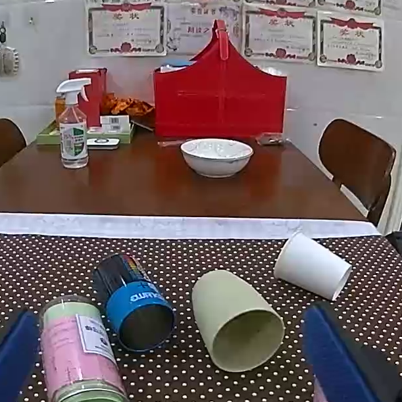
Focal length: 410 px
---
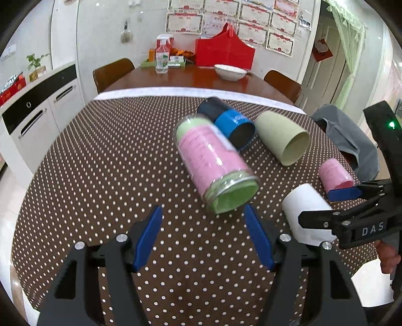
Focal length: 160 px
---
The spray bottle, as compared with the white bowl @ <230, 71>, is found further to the left in the image.
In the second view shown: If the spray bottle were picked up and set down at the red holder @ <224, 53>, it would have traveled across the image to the right.
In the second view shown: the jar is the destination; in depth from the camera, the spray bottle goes closer
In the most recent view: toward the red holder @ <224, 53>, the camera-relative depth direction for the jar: farther
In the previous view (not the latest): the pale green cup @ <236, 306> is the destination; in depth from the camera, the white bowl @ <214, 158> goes closer
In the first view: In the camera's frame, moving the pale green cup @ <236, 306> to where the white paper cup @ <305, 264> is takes 0.110 m to the right, 0.020 m up and 0.119 m forward.
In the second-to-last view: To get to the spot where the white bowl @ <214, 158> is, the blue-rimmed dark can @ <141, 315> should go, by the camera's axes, 0.130 m to the right, 0.217 m up and 0.460 m forward.
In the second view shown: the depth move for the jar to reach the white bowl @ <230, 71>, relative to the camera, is farther
